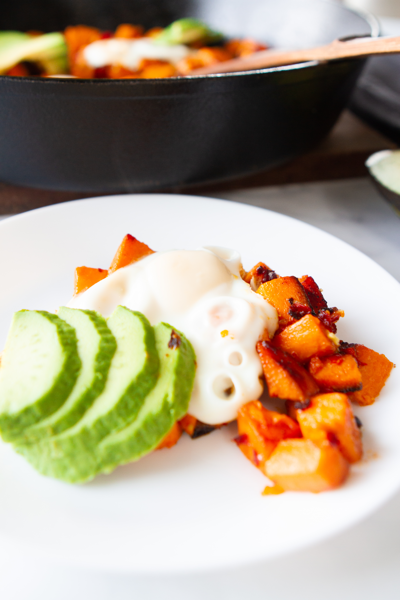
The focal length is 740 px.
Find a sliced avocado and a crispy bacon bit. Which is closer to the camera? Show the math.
Sliced avocado: at (106, 405), depth: about 25.8 cm
Crispy bacon bit: at (313, 294), depth: about 32.1 cm
Compare the depths: 25.8 < 32.1
Answer: sliced avocado
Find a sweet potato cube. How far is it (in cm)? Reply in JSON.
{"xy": [306, 466], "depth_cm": 25.1}
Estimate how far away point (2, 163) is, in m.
0.400
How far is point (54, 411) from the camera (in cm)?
25.6
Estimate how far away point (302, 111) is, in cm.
42.4
